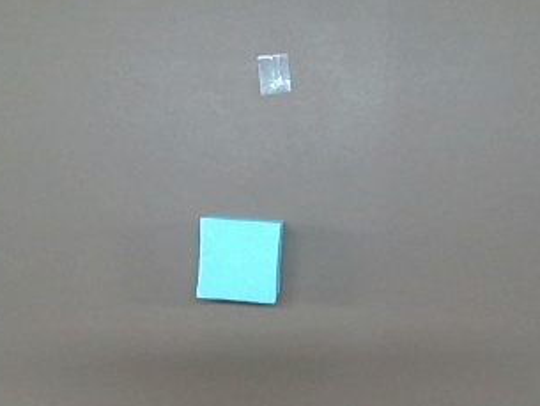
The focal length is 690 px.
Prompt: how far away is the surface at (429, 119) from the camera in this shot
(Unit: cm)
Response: 55.1 cm

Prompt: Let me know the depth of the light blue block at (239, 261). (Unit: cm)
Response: 51.0 cm

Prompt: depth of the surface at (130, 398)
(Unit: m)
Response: 0.562 m

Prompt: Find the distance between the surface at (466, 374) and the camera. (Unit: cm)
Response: 55.2 cm

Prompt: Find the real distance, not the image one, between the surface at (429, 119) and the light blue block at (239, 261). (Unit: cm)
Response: 18.7 cm

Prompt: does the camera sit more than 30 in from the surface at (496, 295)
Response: no

